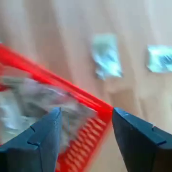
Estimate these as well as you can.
[request] tool tip to the basket at column 21, row 120, in tool frame
[cm]
[reply] To get to the basket at column 21, row 120: 7.5 cm to the left, 4.9 cm down and 6.7 cm forward.
